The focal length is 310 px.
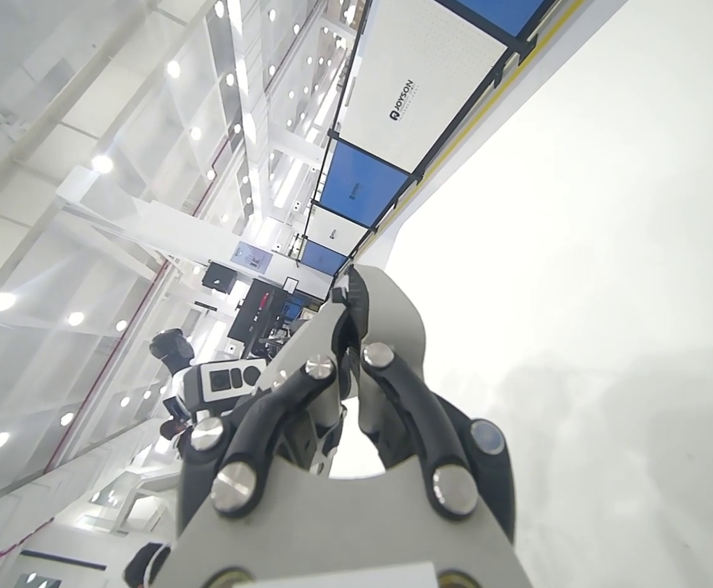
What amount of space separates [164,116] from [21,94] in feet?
5.227

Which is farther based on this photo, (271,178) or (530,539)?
(271,178)

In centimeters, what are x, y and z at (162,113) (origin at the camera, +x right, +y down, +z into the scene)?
(-290.2, -272.7, 425.4)

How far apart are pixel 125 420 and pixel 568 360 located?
7.659 meters

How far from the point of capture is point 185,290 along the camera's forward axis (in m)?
5.597

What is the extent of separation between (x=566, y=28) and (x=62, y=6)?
479.3 centimetres

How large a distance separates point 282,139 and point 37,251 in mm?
4344

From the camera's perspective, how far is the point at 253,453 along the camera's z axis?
6.7 cm

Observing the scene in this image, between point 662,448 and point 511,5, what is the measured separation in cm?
241.0

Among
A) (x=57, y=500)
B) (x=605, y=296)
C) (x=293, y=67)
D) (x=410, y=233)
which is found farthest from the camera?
(x=293, y=67)

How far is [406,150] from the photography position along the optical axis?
271.3cm

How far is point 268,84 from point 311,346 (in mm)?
7024

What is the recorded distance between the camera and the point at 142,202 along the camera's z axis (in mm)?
3934

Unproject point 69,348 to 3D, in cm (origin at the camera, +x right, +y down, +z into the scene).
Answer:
(-442.4, 84.3, 438.1)

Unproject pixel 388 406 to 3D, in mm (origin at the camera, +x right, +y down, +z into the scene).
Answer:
(10, 31, 82)

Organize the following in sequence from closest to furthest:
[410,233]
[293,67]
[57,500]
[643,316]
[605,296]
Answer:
[643,316], [605,296], [410,233], [57,500], [293,67]

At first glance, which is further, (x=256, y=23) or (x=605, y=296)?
(x=256, y=23)

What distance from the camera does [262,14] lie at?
4.768 m

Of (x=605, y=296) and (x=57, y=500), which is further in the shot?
(x=57, y=500)

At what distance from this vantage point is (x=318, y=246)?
4.631 m

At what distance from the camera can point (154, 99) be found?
4.059 metres

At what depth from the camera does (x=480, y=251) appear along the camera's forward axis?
1.083ft

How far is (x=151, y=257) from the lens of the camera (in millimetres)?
5190
